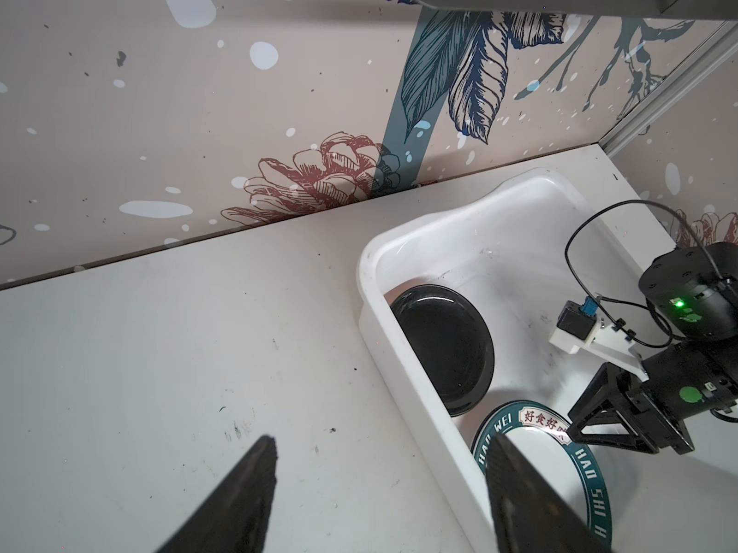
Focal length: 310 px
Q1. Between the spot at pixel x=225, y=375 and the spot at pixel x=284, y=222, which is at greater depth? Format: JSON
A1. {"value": "spot at pixel x=284, y=222"}

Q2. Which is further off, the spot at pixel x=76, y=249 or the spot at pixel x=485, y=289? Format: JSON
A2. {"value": "spot at pixel x=485, y=289"}

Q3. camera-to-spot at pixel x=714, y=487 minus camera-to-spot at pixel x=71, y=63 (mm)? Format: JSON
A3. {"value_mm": 122}

